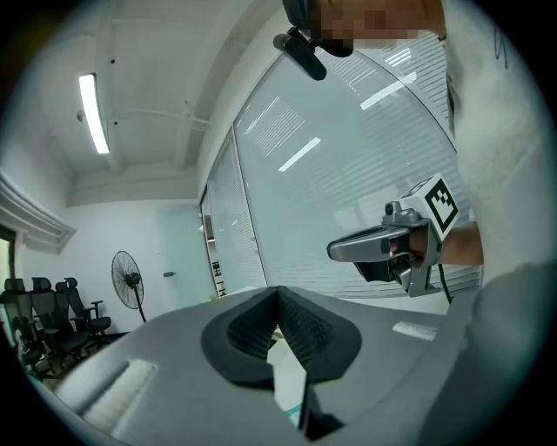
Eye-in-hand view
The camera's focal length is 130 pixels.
<question>From this vantage point, how far off is the spot at pixel <175, 200>?
[A] 6.07 meters [B] 3.73 meters [C] 2.29 meters</question>
<answer>C</answer>
<question>Find the depth of the spot at pixel <194, 218>.
[A] 11.12 meters [B] 5.23 meters [C] 23.67 meters [D] 2.46 meters</question>
<answer>D</answer>
<question>Depth reading at the spot at pixel <199, 255>?
[A] 1.51 meters [B] 5.38 meters [C] 3.52 meters [D] 2.31 meters</question>
<answer>D</answer>
<question>Distance between the spot at pixel <194, 218> and the spot at pixel <199, 255> please
[A] 0.37 meters [B] 0.78 meters [C] 0.17 meters</question>
<answer>B</answer>
<question>Let me check the distance from the spot at pixel <219, 157> to the spot at pixel <175, 200>.
[A] 5.01 meters [B] 2.87 meters [C] 1.65 meters [D] 0.94 meters</question>
<answer>C</answer>
<question>Figure out whether the spot at pixel <365, 278> or the spot at pixel <232, 144> is nearer the camera.
[A] the spot at pixel <232, 144> [B] the spot at pixel <365, 278></question>
<answer>B</answer>
